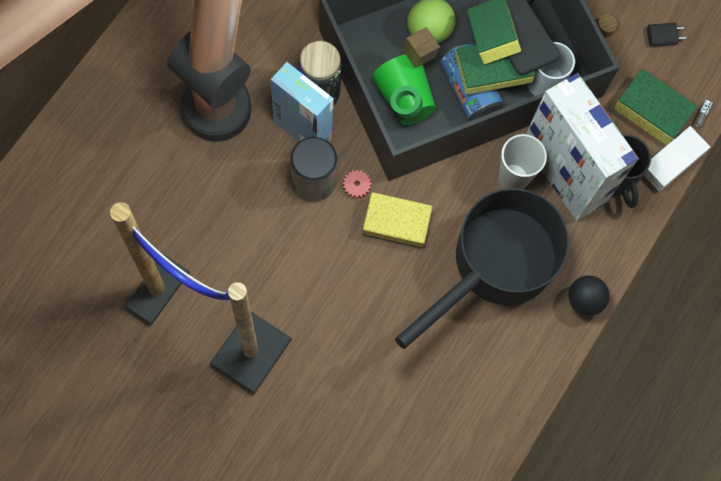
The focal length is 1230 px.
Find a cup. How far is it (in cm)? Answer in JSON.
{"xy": [521, 161], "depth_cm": 203.4}
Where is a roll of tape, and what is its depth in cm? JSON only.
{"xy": [404, 92], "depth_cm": 198.6}
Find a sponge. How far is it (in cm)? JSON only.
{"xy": [396, 220], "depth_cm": 198.7}
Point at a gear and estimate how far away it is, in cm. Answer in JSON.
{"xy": [353, 188], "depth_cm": 202.2}
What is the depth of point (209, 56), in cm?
181.5
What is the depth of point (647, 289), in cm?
289.1
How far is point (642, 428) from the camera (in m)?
2.797
